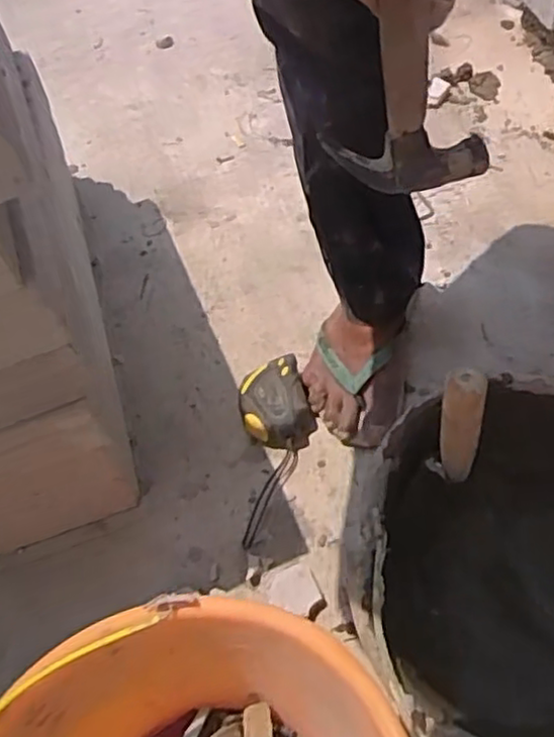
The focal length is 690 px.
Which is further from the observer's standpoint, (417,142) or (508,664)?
(508,664)

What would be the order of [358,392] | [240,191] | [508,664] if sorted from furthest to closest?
[240,191] > [358,392] > [508,664]

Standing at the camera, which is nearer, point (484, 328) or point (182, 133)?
point (484, 328)

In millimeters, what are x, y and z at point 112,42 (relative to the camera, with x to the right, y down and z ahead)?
(-305, -612, 1291)

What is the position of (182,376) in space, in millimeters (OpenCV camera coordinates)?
(-115, 7, 872)

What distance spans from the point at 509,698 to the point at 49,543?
49.2 cm

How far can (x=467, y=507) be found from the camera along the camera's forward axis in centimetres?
65.9

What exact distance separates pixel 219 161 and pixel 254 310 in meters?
0.298

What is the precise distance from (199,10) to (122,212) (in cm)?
54.7

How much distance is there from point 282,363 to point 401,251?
7.38 inches

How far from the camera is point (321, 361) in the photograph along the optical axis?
0.819 m

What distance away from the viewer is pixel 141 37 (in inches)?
50.10

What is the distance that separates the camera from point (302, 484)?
0.775 metres

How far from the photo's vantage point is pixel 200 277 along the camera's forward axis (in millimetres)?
961

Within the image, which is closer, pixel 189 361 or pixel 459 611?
pixel 459 611

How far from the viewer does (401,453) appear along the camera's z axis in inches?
23.00

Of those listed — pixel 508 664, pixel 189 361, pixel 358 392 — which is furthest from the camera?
pixel 189 361

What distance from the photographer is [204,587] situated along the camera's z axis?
0.726 m

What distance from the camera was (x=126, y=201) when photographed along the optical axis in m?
1.043

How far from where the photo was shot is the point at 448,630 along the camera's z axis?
596 mm

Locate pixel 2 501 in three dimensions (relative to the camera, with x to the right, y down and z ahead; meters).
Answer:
(-0.263, 0.125, 0.699)

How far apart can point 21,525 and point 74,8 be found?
1.083m

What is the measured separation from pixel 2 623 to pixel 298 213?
62.6 centimetres
